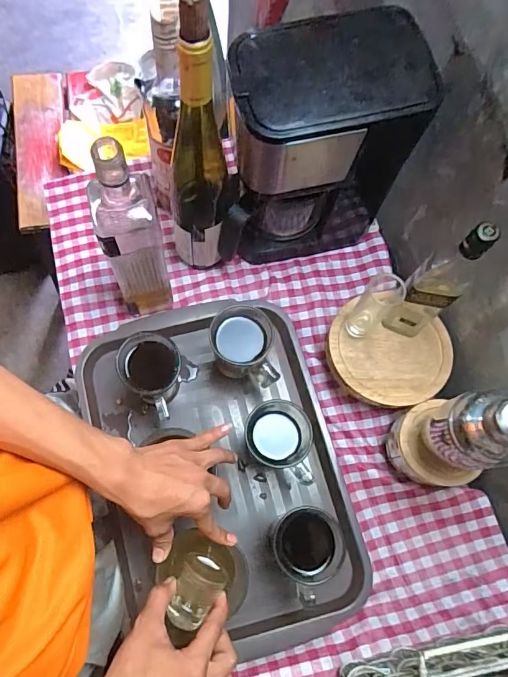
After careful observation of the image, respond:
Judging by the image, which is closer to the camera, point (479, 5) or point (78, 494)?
point (78, 494)

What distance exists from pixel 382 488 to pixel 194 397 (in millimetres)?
267

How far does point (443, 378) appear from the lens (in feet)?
1.913

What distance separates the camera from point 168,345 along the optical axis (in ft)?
1.748

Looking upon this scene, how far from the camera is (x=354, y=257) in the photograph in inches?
26.90

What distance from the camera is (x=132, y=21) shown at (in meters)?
1.611

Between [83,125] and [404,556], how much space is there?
1035mm

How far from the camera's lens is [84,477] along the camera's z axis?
0.364m

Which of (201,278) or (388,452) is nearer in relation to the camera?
(388,452)

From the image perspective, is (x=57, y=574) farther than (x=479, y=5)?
No

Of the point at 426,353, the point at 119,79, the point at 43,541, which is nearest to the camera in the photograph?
the point at 43,541

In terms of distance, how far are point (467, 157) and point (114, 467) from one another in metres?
0.497

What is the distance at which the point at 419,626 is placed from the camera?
51.0 cm

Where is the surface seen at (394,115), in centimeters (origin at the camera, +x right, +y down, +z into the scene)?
(12.9, -20.7, 46.3)

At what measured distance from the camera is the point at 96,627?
393 millimetres

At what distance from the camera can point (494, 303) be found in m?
0.540

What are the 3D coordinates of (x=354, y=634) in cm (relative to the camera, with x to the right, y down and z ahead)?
(11.1, 33.8, 50.5)

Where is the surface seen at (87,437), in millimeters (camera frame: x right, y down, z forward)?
(-142, 85, 368)

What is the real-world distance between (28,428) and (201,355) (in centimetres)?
30.7

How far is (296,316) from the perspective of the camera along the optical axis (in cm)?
64.6

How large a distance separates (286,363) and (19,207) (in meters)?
0.694

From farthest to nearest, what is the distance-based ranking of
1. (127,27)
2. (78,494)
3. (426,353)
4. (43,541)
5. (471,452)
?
(127,27) > (426,353) > (471,452) > (78,494) > (43,541)

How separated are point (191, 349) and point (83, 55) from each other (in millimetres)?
1503
